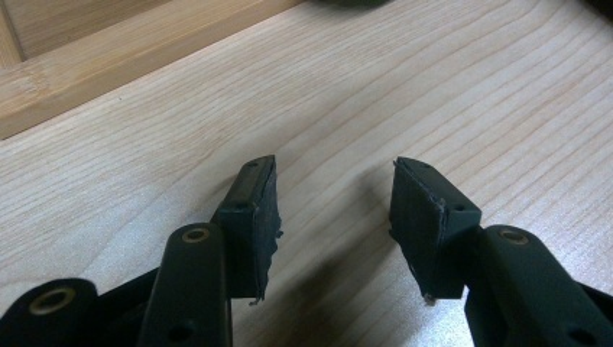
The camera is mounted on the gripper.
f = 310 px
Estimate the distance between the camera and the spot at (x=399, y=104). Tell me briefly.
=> Looks like 5.0 in.
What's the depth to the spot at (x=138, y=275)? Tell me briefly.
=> Around 4.0 in.
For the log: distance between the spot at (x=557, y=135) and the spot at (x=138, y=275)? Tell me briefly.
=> It comes to 6.4 in.
